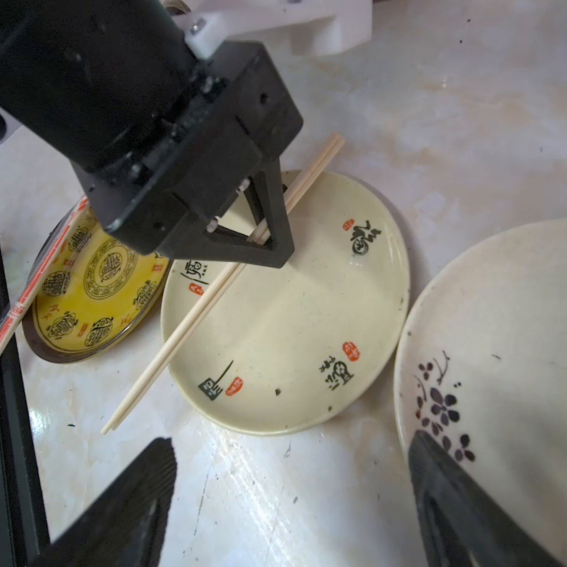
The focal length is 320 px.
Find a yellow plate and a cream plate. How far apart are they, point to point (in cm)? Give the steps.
Yellow plate: at (101, 290), depth ≈ 25.5 cm
Cream plate: at (293, 343), depth ≈ 18.2 cm
Offset in the image plane ≈ 15.5 cm
Depth offset = 25.5 - 18.2 = 7.3 cm
Total distance = √(offset in the image plane² + depth offset²) = √(15.5² + 7.3²) = 17.1 cm
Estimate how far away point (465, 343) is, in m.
0.151
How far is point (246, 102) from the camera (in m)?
0.090
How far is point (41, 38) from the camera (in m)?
0.078
